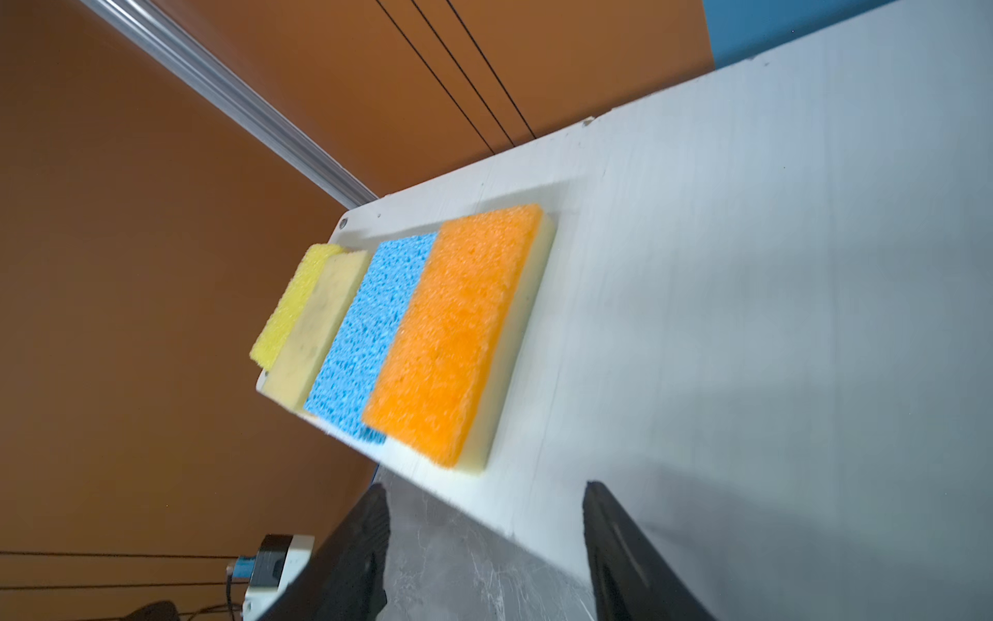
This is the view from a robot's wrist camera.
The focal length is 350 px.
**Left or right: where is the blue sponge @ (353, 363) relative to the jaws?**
left

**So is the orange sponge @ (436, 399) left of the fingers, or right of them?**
left

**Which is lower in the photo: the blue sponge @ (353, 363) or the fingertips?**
the fingertips

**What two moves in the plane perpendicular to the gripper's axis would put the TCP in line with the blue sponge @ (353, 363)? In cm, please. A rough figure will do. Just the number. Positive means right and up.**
[-8, -4]

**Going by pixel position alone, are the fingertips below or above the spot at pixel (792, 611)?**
above

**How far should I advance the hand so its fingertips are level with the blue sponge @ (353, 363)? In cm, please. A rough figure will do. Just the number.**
11

